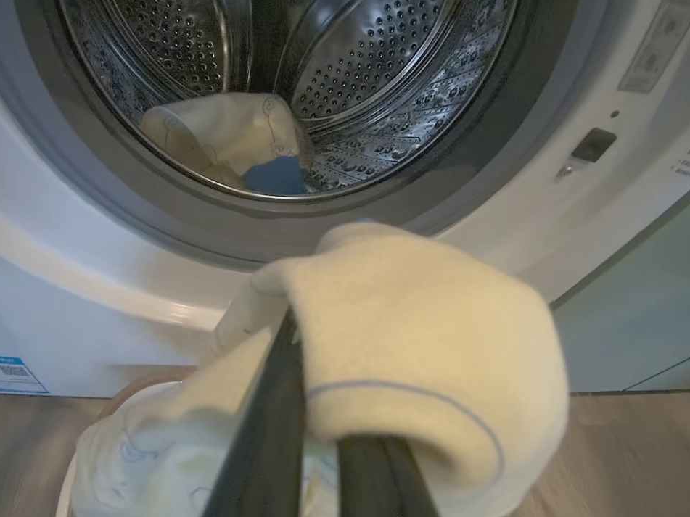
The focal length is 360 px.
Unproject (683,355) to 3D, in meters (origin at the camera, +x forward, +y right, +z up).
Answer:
(0.611, 0.574, -0.165)

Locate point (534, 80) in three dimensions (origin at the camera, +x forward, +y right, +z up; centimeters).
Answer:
(21.8, 11.7, 11.0)

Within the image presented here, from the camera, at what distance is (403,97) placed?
52.0 cm

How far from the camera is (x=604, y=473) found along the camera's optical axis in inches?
25.74

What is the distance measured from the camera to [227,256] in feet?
0.949

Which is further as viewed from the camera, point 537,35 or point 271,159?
point 271,159

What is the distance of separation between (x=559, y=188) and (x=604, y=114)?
6.0 cm

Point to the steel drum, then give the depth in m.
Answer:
[365, 77], 0.525 m

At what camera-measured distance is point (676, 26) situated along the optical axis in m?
0.187

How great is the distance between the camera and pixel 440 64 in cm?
48.0

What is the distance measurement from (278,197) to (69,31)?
7.98 inches

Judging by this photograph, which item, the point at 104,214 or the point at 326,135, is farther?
the point at 326,135

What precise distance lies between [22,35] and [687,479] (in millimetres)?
1141

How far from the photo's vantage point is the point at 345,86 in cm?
53.2

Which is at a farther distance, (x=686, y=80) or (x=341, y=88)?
(x=341, y=88)

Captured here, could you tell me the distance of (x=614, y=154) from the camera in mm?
252

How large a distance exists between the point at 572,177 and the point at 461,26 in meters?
0.301

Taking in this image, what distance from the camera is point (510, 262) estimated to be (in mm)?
319
